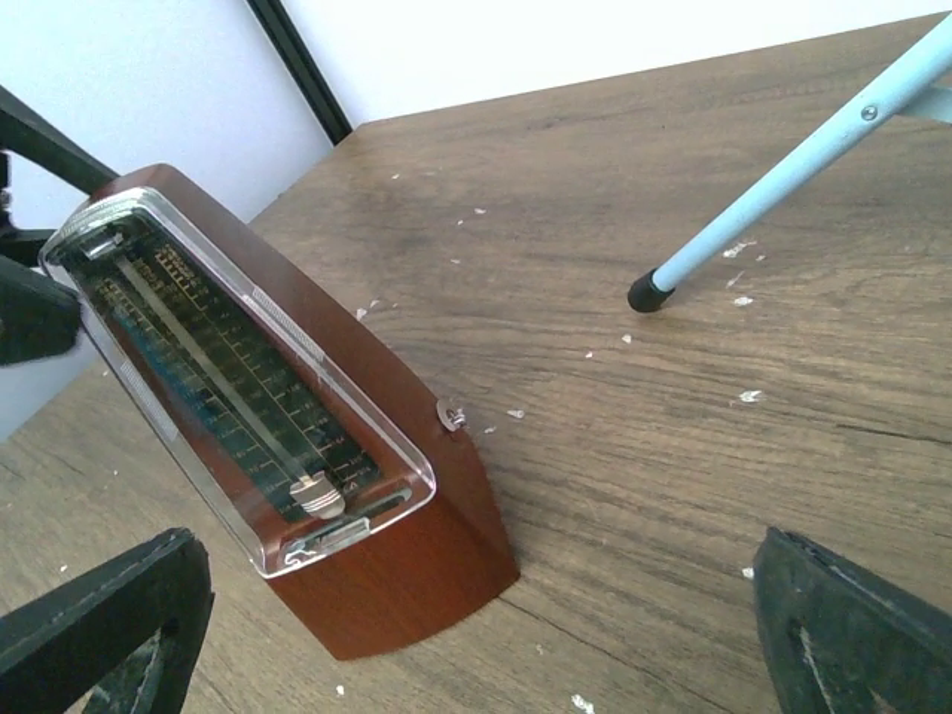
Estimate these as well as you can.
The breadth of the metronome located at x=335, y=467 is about 8.1 centimetres.
